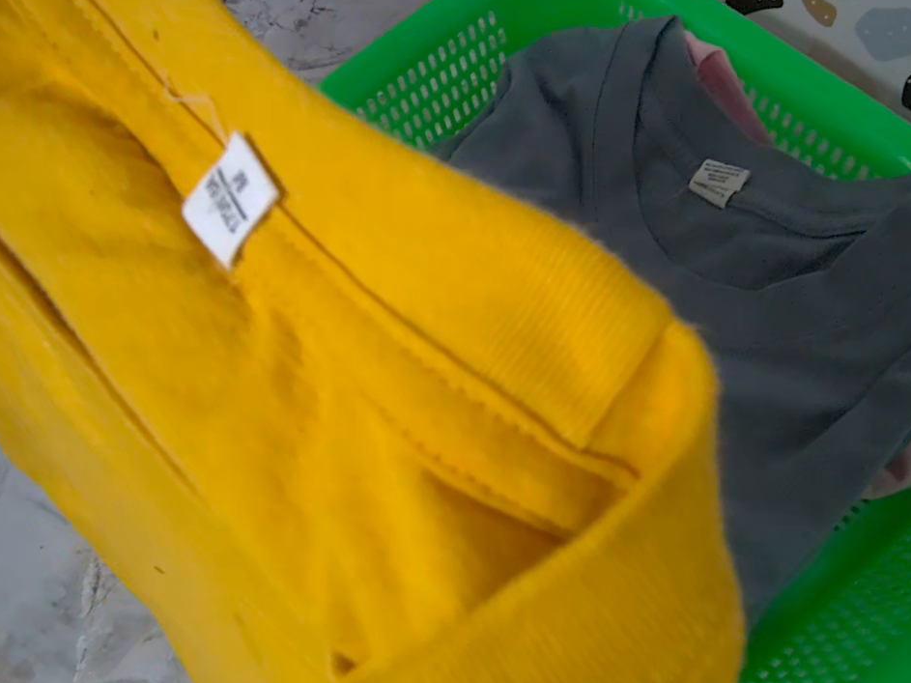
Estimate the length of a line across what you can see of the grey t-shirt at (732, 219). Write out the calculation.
Real span ≈ 23.1 cm
Edge pixels: (604, 29), (891, 457)
Span in pixels = √((891 − 604)² + (457 − 29)²) = 515 px
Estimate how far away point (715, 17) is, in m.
0.327
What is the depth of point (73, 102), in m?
0.117
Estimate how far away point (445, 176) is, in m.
0.086
